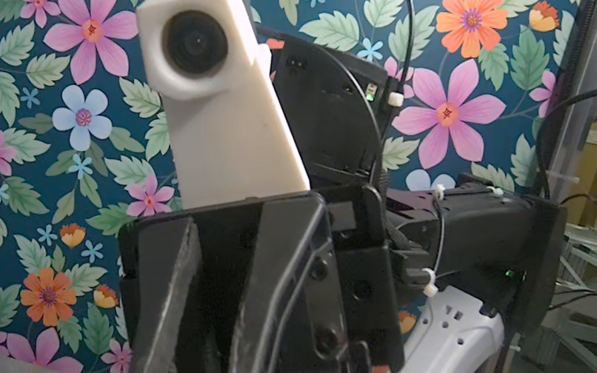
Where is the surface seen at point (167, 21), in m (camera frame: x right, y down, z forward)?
(-0.045, -0.052, 0.160)

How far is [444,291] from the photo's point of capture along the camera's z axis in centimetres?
49.6

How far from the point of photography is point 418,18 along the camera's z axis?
0.68m

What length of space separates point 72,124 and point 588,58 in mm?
689

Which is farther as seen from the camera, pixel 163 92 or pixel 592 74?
pixel 592 74

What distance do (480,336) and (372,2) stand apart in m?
0.41

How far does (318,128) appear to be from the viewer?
0.26 m

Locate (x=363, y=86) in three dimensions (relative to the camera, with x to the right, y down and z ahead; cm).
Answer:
(3.2, -5.0, 26.9)

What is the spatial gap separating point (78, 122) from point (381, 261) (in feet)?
2.00

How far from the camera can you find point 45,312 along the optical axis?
0.73 meters

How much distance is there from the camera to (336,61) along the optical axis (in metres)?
0.25

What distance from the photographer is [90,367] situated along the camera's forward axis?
29.56 inches

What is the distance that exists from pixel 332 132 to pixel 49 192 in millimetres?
589

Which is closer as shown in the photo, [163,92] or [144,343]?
[144,343]

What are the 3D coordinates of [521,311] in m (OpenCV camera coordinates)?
(0.193, 0.104, 0.487)

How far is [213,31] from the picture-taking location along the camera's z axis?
16.4 cm

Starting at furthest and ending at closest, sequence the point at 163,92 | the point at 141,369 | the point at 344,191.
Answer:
1. the point at 344,191
2. the point at 163,92
3. the point at 141,369

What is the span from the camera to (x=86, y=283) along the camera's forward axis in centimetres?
72.8

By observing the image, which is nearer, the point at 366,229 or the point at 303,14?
the point at 366,229

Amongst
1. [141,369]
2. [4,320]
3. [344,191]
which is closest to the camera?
[141,369]

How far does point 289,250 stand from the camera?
147 millimetres

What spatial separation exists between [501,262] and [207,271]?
37.0cm

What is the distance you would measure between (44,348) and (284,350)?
28.61 inches
